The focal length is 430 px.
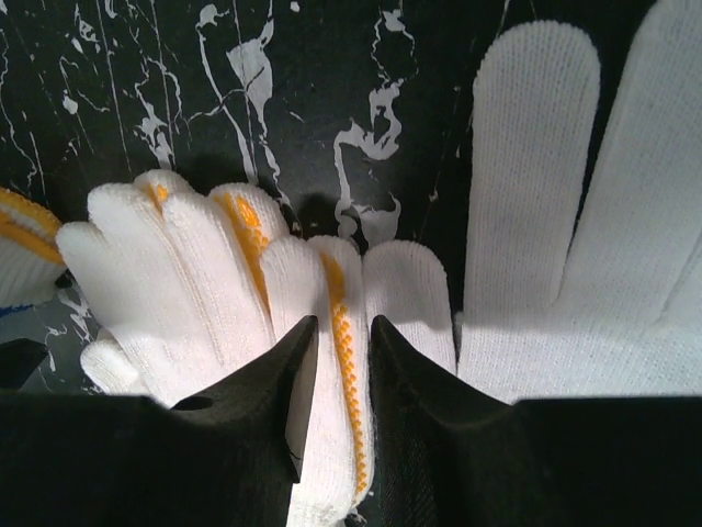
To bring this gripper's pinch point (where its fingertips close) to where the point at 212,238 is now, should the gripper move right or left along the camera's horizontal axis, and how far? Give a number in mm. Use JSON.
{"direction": "left", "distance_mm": 46}

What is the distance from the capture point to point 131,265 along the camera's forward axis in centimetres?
17.1

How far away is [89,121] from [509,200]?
0.500 feet

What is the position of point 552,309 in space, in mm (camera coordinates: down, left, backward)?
(12, -61, -131)

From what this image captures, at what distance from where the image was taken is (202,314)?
17.1 centimetres

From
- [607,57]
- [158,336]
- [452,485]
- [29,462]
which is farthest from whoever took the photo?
[158,336]

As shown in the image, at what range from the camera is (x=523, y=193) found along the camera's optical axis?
0.385 feet

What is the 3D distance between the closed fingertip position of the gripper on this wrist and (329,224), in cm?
3.5

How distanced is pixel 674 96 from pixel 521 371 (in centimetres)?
9.0

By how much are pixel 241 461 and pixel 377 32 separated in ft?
0.357

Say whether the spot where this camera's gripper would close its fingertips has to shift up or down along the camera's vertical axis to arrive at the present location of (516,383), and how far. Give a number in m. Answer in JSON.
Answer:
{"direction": "down", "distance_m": 0.021}

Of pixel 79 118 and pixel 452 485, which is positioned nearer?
pixel 452 485

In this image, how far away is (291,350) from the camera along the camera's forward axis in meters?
0.108

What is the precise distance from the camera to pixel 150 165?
16.1 cm

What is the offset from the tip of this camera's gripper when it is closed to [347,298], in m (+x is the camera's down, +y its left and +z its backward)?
(-0.009, -0.001, 0.000)

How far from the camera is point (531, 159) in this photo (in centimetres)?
11.3

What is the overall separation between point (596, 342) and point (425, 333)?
53 millimetres

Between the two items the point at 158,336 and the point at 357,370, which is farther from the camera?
the point at 158,336

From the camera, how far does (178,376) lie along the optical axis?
0.650ft

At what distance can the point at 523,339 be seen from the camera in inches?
5.50

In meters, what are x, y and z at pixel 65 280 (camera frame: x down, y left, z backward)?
(0.006, 0.144, -0.213)

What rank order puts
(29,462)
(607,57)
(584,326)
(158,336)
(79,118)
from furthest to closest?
(158,336) > (79,118) > (584,326) > (607,57) > (29,462)

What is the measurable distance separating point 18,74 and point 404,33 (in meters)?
0.147

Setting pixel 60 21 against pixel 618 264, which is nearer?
pixel 618 264

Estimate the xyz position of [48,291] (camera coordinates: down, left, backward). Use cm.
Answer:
(1.1, 14.8, -20.8)

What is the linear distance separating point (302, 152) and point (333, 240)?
0.100 ft

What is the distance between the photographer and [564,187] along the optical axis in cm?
11.3
